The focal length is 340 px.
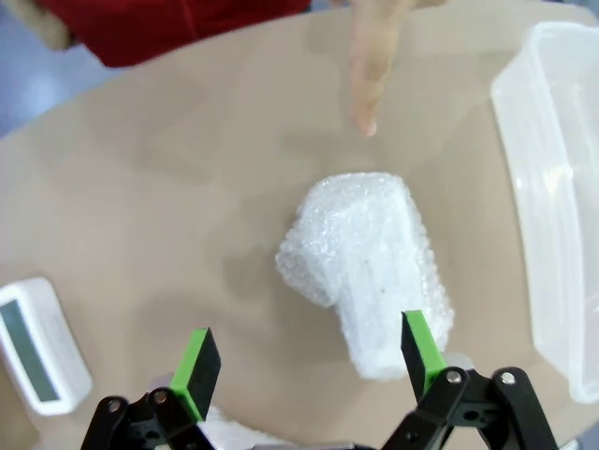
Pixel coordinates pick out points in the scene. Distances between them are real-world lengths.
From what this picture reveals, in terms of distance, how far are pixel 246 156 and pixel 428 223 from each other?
16.8 centimetres

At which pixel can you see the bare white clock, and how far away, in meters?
(33, 347), 0.237 meters

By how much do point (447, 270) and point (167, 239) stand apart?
25.3 cm

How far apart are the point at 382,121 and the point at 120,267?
0.888 ft

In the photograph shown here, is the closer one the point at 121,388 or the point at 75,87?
the point at 121,388

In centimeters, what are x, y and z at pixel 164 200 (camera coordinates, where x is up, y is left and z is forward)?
(2.7, 12.1, 28.0)

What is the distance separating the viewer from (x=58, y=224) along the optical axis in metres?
0.277

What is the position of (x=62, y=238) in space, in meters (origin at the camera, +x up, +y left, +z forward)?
(-0.007, 0.238, 0.277)

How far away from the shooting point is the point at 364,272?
20.5 cm

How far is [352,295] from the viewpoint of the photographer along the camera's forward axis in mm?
212

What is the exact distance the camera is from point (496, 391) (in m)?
0.084

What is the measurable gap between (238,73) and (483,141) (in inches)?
9.30

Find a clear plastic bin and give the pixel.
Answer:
[552, 188]

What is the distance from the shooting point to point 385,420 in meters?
0.298

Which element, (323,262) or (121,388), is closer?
(323,262)

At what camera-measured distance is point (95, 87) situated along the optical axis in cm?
27.2

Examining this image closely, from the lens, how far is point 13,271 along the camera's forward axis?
277 millimetres

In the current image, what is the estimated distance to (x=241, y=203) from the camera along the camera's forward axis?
0.925 feet
